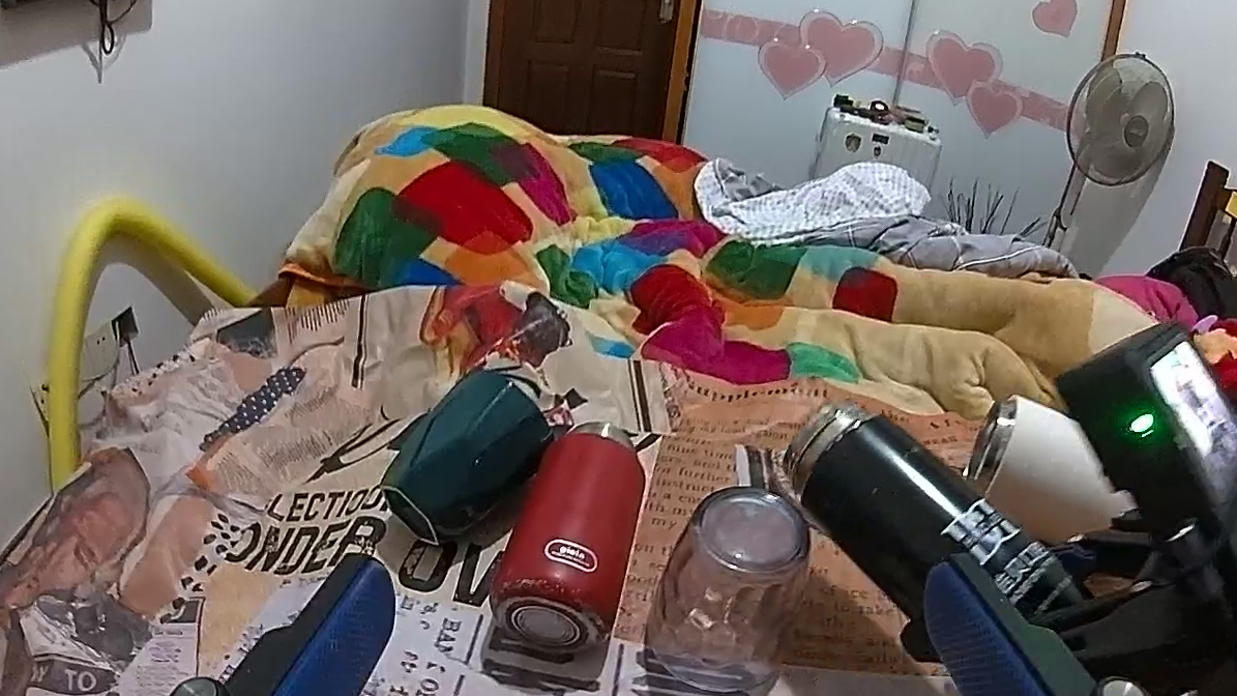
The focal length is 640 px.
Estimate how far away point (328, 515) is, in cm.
36.4
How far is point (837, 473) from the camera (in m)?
0.268
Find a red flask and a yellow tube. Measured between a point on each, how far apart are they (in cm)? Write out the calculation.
Red flask: at (557, 583), depth ≈ 25.9 cm
Yellow tube: at (126, 219), depth ≈ 88.0 cm
Difference across the image ≈ 106.4 cm
Depth difference = 88.0 - 25.9 = 62.1 cm
Total distance = √(difference across the image² + depth difference²) = √(106.4² + 62.1²) = 123.2 cm
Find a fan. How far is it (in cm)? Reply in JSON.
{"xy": [1121, 120], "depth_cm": 133.3}
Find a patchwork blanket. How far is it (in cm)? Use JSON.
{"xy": [465, 200], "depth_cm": 73.8}
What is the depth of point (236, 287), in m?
1.218
